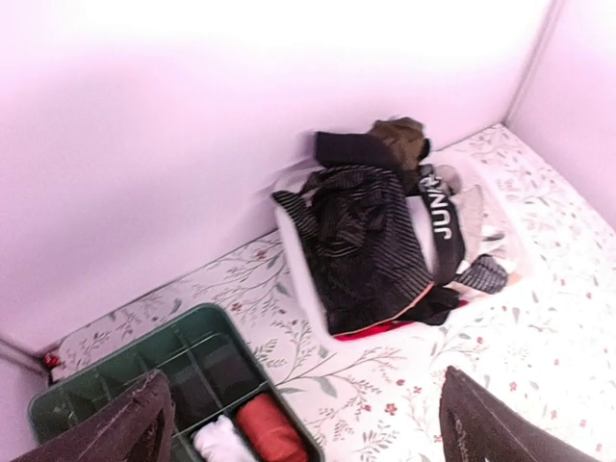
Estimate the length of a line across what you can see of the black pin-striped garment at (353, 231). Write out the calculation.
True size ≈ 19.4 cm
Edges: (328, 169), (390, 319)
Apparent size = √((390 - 328)² + (319 - 169)²) = 162 px
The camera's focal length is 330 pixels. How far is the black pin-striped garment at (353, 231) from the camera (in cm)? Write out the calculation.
Distance = focal length × true size / apparent size = 330 × 19.4 / 162 = 39.5 cm
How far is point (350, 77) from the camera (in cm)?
38.5
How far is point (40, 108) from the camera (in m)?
0.198
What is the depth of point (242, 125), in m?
0.348
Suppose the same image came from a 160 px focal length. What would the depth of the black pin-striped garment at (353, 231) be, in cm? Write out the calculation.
Distance = focal length × true size / apparent size = 160 × 19.4 / 162 = 19.2 cm
